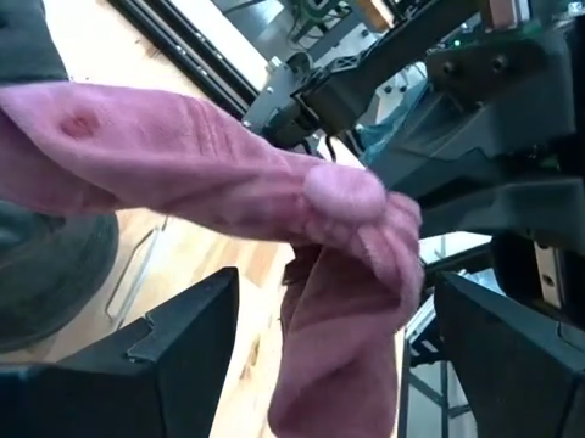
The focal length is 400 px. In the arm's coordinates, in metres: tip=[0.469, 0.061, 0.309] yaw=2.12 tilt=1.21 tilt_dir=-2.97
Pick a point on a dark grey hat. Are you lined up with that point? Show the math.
Dark grey hat: pixel (15, 263)
Where the gripper would land if lowered straight down: (348, 291)
Error right in the image ≈ -0.068 m
Error up in the image ≈ 0.075 m
Image right, in the arm's axes = (cos(yaw), sin(yaw)) = (cos(2.12), sin(2.12)) = (-0.522, 0.853)
Image up, in the arm's axes = (-sin(yaw), cos(yaw)) = (-0.853, -0.522)
Move = error right * image right + error up * image up = -0.068 * (-0.522, 0.853) + 0.075 * (-0.853, -0.522) = (-0.028, -0.097) m
New position = tip + move = (0.469, 0.061) + (-0.028, -0.097) = (0.441, -0.036) m
Distance to move = sqrt((-0.028)^2 + (-0.097)^2) = 0.101 m
Lined up (within 0.02 m)? 0.101 >= 0.02, so no
